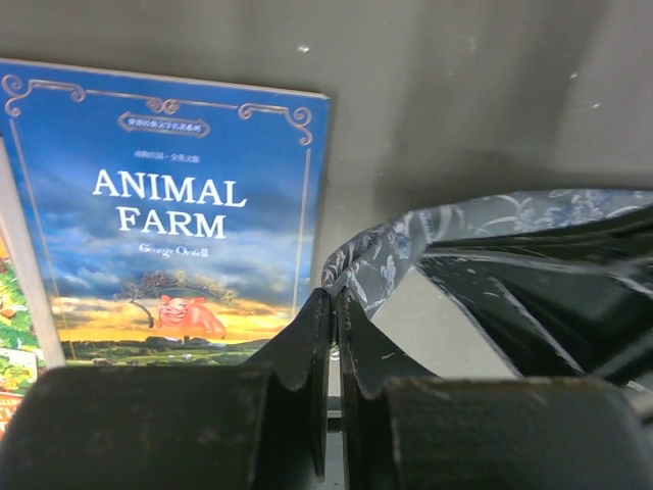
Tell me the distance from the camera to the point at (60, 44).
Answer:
I'd say 0.169 meters.
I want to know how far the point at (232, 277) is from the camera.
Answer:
It's roughly 0.222 meters from the lens.
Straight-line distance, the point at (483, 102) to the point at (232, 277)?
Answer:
About 0.159 meters, straight-line.
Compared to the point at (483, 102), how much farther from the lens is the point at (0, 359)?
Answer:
0.031 meters behind.
